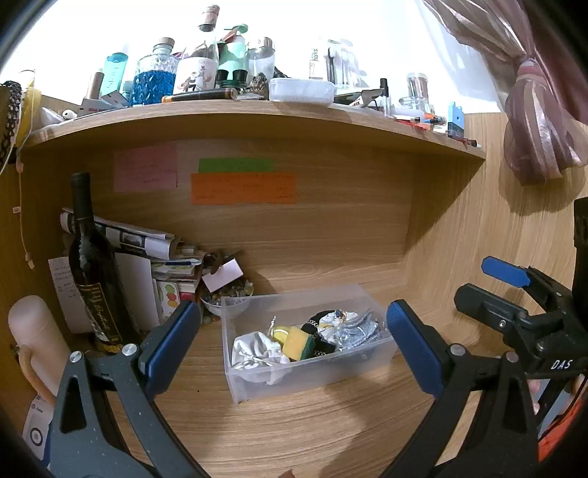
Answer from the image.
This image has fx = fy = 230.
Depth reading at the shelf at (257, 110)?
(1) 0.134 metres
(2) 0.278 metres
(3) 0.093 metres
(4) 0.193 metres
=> 4
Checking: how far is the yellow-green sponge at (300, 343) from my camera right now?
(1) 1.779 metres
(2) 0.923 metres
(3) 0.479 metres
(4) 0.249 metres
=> 4
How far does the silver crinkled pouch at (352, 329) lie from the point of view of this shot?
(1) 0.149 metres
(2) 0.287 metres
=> 2
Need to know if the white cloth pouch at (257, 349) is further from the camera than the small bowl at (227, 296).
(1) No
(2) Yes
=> 1
